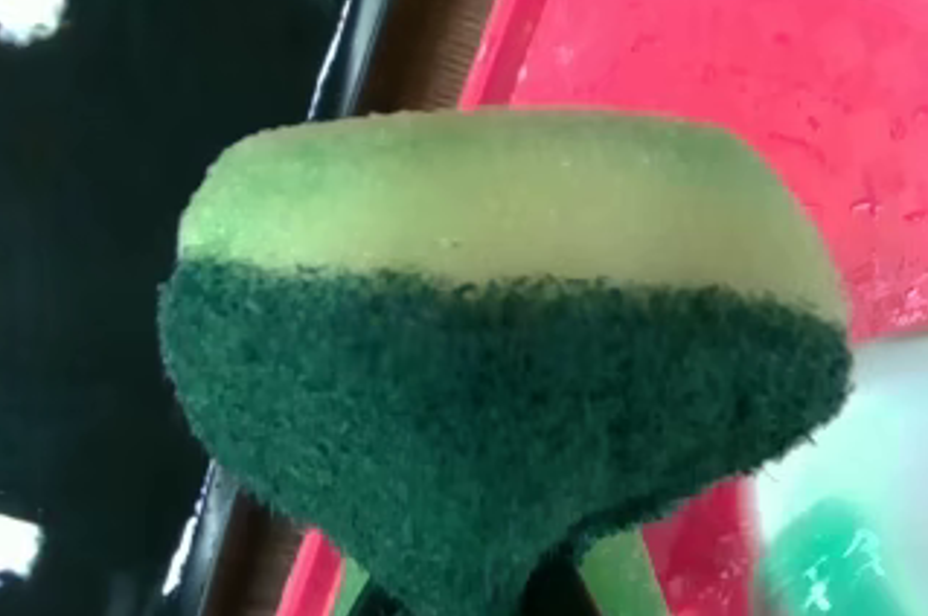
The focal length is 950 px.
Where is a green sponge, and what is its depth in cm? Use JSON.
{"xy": [501, 315], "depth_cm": 7.0}
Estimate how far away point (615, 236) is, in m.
0.075
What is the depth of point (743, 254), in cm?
7.7
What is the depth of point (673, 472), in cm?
7.6
